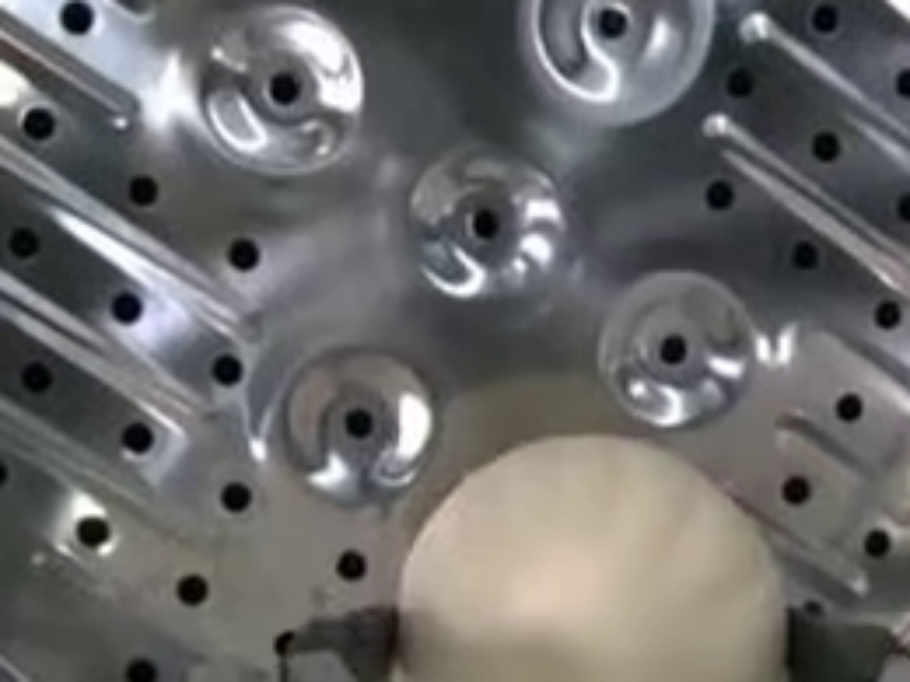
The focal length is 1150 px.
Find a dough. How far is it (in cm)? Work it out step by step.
Position in the image: (589, 582)
Edge pixels: (400, 591), (778, 591)
Size in pixels = 778 - 400 = 378 px
Actual size: about 7.6 cm
Distance = focal length * actual size / size in pixels = 1150 * 7.6 / 378 = 23.1 cm
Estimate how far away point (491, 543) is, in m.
0.23
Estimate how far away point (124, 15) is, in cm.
23.4
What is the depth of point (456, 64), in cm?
24.4
